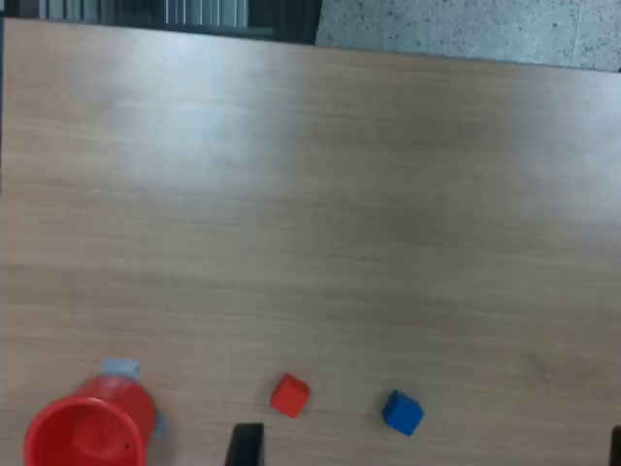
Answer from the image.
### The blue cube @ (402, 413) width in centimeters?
3.2 cm.

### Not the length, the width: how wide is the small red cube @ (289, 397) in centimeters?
2.9 cm.

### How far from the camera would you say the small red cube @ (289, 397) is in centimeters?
51.9 cm.

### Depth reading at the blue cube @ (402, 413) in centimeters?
52.3 cm.

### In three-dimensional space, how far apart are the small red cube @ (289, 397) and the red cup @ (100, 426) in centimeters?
17.5 cm.

